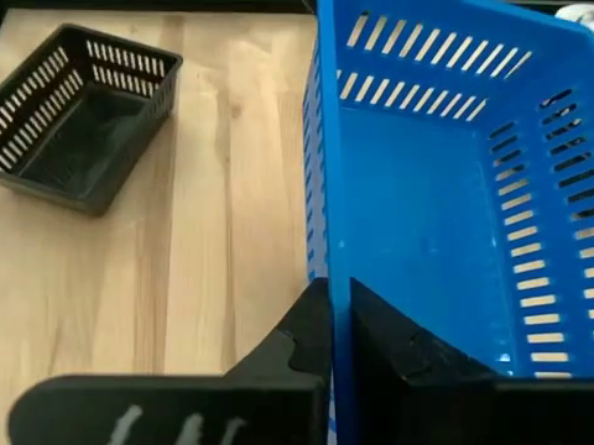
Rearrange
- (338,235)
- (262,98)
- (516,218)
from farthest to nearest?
(262,98), (516,218), (338,235)

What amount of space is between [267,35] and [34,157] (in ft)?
0.86

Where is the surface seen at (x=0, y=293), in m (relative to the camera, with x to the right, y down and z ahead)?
(-0.205, 0.049, 0.273)

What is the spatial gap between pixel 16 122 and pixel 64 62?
0.234 feet

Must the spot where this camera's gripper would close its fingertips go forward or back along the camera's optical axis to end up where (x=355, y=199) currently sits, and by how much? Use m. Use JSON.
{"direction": "forward", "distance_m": 0.066}

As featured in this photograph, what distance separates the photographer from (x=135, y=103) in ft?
1.21

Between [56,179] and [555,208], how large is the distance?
0.34 meters

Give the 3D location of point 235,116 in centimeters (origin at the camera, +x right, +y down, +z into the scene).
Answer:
(-5.7, -9.8, 37.2)

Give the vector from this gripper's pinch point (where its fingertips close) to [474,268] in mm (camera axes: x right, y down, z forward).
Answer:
(69, 2, 69)

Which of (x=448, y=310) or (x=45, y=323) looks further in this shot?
(x=45, y=323)

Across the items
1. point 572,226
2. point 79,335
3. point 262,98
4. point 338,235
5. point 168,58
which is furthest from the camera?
point 262,98

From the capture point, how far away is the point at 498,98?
186mm

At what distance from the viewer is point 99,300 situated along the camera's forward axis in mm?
277

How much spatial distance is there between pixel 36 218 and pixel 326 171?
28.7 cm

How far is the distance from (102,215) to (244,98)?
0.17 m

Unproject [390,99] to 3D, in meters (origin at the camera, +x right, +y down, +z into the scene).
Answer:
(0.044, -0.058, 0.188)

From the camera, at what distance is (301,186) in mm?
340

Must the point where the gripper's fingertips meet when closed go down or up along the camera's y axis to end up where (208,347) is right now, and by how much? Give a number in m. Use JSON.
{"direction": "down", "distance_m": 0.065}

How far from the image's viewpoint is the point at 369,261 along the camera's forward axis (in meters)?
0.17

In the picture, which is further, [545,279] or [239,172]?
[239,172]

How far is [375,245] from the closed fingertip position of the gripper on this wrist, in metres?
0.07

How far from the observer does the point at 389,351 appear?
0.07 metres

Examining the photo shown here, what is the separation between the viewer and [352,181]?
0.18 metres

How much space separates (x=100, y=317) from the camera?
0.27 metres

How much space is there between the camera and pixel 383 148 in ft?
0.61

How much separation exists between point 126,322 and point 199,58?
27.3cm
